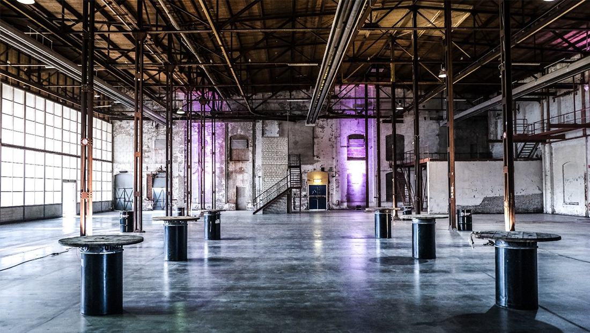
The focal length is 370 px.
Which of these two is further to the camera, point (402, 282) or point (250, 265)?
point (250, 265)

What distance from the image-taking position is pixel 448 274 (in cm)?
668

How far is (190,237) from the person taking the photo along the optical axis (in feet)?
40.4

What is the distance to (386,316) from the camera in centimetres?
439

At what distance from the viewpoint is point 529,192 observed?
76.6 feet

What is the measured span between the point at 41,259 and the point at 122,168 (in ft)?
74.5

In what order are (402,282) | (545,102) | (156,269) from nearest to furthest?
(402,282), (156,269), (545,102)

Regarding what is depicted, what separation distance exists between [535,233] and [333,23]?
24.1 ft

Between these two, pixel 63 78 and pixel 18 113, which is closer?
pixel 18 113

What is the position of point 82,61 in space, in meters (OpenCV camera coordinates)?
(-6.35, -3.14, 11.19)

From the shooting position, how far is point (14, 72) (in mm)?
19078

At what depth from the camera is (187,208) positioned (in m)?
19.8

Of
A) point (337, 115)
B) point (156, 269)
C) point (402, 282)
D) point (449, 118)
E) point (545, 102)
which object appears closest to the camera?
point (402, 282)

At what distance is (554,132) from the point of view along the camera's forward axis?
19969 mm

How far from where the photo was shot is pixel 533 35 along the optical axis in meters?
18.2

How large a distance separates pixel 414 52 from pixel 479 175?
10113 millimetres

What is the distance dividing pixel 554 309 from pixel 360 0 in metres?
6.84

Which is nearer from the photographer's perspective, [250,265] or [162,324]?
[162,324]

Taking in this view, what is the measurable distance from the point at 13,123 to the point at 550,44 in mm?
27884

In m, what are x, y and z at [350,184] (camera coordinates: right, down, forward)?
(4.26, 1.38, 28.67)

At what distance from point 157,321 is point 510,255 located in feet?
14.3

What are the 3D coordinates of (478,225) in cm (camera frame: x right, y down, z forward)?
(781, 250, 1588)

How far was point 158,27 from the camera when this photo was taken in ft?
52.6
